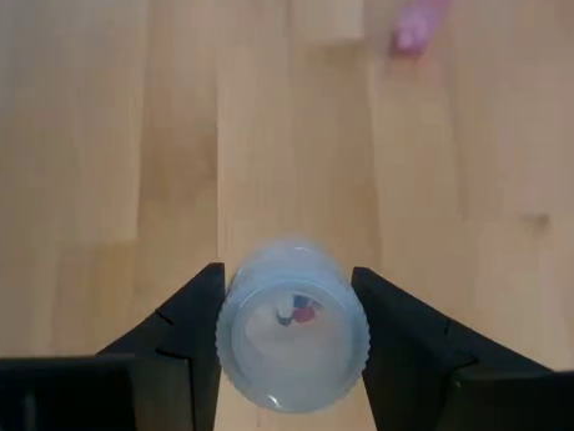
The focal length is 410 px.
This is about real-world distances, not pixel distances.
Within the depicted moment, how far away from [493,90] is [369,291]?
0.217m

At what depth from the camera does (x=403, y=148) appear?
0.800 ft

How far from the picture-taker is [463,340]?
2.60 inches

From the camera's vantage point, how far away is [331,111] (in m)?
0.248

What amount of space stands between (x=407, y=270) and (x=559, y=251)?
85 millimetres

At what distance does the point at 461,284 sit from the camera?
0.229 metres

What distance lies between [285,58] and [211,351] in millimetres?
224

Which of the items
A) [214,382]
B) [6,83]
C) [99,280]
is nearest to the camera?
[214,382]

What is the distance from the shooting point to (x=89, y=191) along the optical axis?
0.236m

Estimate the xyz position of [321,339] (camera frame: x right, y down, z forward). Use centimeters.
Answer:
(0.7, 2.7, 8.8)

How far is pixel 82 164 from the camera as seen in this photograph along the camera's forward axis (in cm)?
23.9

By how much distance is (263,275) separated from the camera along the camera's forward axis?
8.8 cm

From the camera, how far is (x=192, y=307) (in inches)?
3.00

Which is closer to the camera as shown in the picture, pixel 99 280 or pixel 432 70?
pixel 99 280

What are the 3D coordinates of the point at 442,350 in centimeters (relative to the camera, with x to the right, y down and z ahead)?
(2.3, 2.0, 6.3)

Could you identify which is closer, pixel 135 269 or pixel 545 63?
pixel 135 269

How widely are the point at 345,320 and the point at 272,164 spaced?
16.5 centimetres

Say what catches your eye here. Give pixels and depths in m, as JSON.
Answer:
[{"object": "bluish-grey-capped medicine bottle", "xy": [291, 340], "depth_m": 0.088}]
